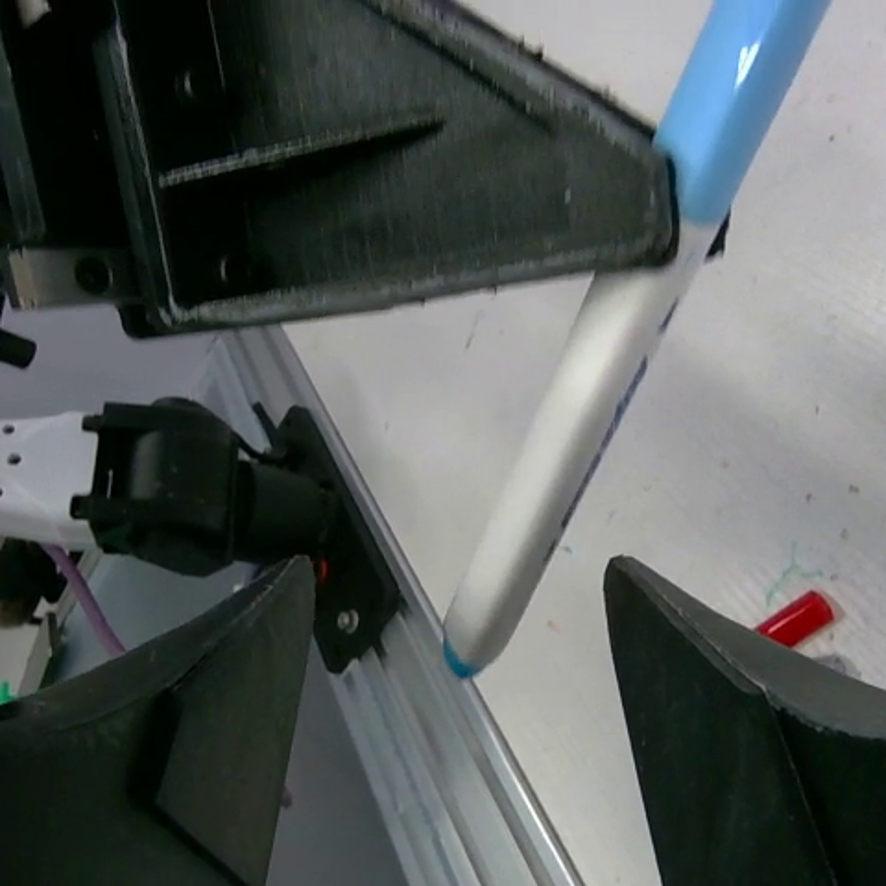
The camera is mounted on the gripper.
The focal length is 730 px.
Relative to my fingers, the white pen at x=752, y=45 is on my right.
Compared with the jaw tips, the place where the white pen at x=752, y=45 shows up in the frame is higher.
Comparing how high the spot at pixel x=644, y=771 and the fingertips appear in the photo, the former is lower.
